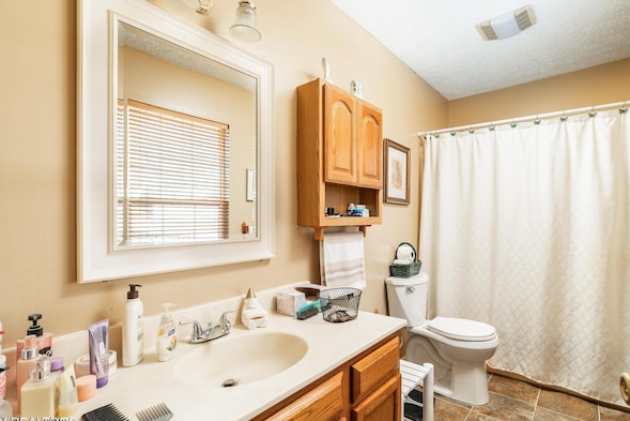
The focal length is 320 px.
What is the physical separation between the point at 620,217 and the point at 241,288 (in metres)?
2.34

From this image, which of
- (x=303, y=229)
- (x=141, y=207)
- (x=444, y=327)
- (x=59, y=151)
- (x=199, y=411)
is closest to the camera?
(x=199, y=411)

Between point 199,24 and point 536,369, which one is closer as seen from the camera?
point 199,24

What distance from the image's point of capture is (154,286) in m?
1.08

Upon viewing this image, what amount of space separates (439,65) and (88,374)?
2.76 meters

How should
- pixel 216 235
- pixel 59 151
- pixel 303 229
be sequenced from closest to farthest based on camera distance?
pixel 59 151 → pixel 216 235 → pixel 303 229

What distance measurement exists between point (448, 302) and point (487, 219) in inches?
28.7

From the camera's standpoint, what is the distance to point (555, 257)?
2.20m

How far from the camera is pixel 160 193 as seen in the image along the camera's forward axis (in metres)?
1.09

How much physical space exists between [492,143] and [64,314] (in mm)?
2715

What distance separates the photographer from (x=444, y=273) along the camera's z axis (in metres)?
2.59

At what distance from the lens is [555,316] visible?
2.19 m

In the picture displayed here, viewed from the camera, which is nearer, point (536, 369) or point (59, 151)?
point (59, 151)

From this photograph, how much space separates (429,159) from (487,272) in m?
1.01

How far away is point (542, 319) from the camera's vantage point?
2225 millimetres

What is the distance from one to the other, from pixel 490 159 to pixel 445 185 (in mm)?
381

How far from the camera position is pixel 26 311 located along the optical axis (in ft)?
2.74

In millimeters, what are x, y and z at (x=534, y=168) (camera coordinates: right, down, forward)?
(1596, -303, 2303)

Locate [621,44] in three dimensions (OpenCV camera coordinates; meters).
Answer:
(2.10, -1.13, 2.16)

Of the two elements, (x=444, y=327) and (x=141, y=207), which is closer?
(x=141, y=207)

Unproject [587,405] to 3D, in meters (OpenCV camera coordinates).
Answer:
(1.75, 1.25, 2.00)

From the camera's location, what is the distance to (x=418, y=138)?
2.73 m

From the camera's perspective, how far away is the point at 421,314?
2.28 metres
